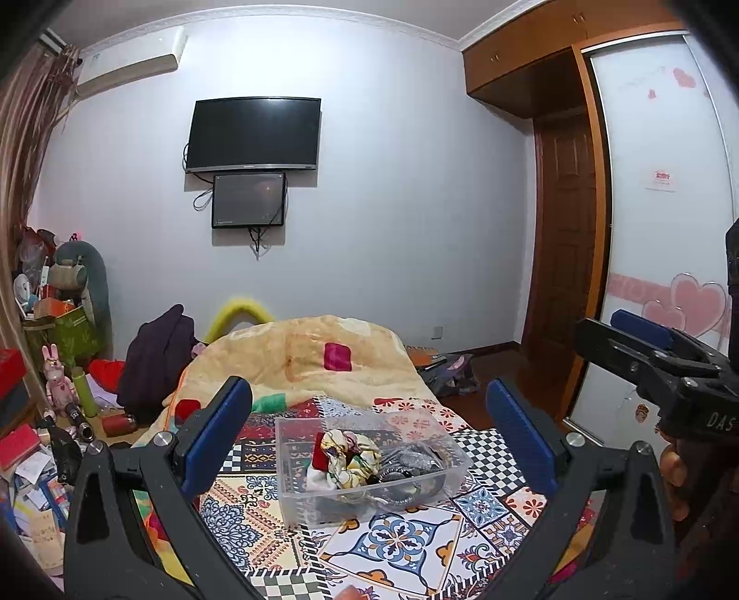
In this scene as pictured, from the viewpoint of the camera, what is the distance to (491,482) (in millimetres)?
358

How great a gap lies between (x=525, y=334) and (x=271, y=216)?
7.013 ft

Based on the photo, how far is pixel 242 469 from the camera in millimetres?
348

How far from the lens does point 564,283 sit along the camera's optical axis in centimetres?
175.0

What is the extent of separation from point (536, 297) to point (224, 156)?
2388mm

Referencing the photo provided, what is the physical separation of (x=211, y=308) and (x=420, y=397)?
1.265 m

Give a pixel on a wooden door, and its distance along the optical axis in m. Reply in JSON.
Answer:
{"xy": [561, 259], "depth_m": 1.759}

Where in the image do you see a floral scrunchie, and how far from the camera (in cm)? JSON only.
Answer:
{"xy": [344, 455], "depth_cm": 31.1}

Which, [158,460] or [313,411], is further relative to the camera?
[313,411]

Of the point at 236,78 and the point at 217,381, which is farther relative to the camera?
the point at 236,78

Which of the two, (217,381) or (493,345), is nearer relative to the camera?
(217,381)

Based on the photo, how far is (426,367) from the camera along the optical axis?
154.4 centimetres

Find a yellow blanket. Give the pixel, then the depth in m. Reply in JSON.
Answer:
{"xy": [314, 356], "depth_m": 0.802}

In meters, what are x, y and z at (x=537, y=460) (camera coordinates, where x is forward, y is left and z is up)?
(0.067, -0.052, -0.051)

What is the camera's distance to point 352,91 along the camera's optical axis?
139.4cm

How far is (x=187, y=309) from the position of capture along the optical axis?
138.8 cm

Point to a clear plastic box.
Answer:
(451,466)

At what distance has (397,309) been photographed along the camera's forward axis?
1.830 metres

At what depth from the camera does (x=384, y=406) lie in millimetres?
679

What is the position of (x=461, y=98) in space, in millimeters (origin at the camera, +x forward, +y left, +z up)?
(1621, -667, 1463)

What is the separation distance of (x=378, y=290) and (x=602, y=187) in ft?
4.557
